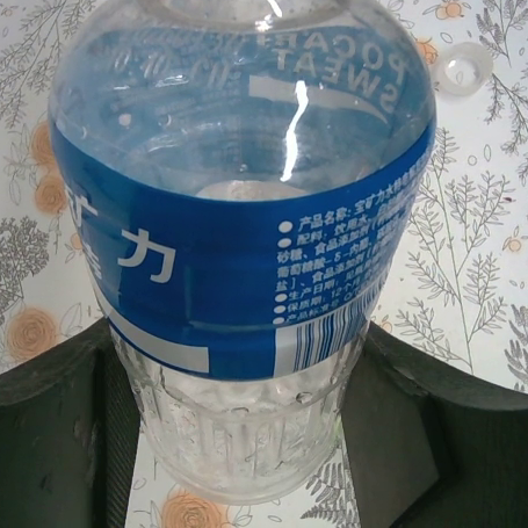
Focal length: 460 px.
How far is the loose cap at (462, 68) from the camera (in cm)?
33.0
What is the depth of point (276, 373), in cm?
8.3
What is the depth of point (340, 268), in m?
0.073
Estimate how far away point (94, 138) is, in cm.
7.0
